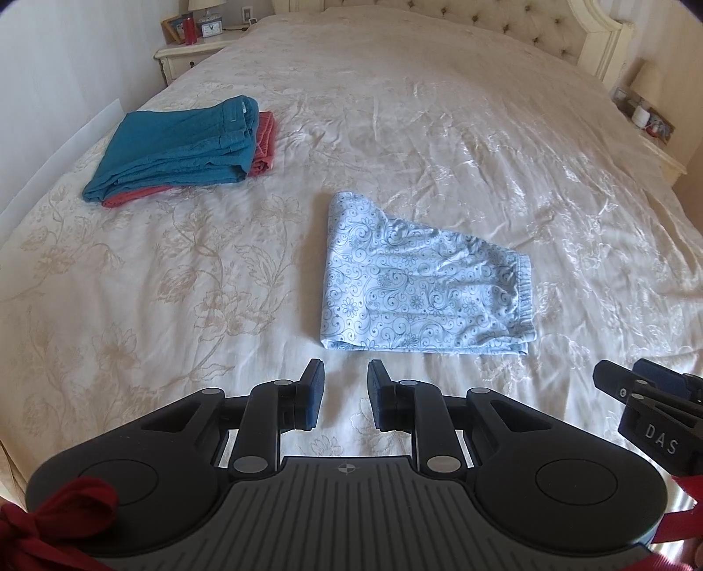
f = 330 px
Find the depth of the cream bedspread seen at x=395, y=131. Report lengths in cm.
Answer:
58.1 cm
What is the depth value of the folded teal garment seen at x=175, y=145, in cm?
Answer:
45.9 cm
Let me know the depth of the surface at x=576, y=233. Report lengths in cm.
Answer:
46.9 cm
